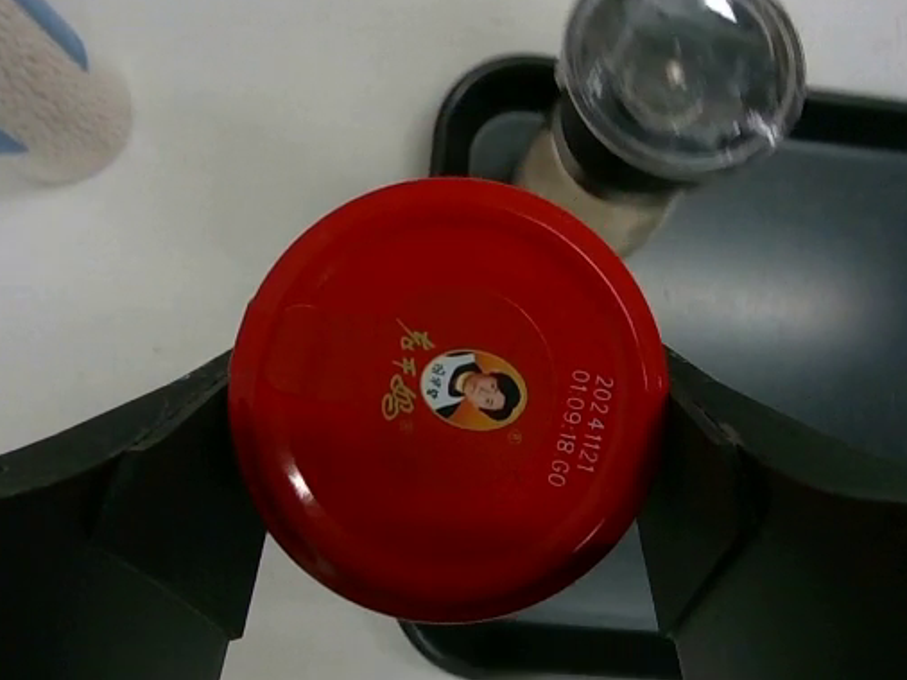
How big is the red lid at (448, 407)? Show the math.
Real span ≈ 6.6 cm
Opposite edges: (448, 180), (448, 621)
Span in pixels = 621 − 180 = 441 px
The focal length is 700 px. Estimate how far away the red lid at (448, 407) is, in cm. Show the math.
Distance from the camera = focal length × real span / span in pixels = 700 × 6.6 / 441 = 10.5 cm
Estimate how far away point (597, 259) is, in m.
0.110
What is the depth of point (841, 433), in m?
0.293
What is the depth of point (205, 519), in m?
0.101
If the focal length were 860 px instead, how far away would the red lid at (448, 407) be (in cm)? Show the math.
Distance from the camera = focal length × real span / span in pixels = 860 × 6.6 / 441 = 12.9 cm
